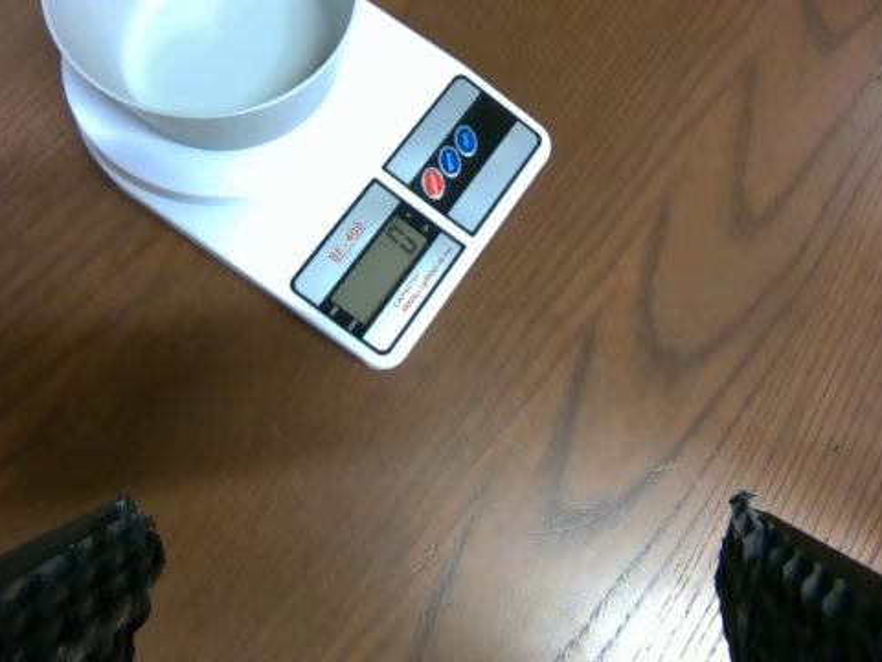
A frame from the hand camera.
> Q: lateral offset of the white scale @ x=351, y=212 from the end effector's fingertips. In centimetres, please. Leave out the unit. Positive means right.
-4.3
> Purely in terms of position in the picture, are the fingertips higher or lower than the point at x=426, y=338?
lower
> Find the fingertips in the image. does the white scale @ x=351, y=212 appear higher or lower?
higher
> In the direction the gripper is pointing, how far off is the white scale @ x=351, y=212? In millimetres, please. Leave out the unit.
206
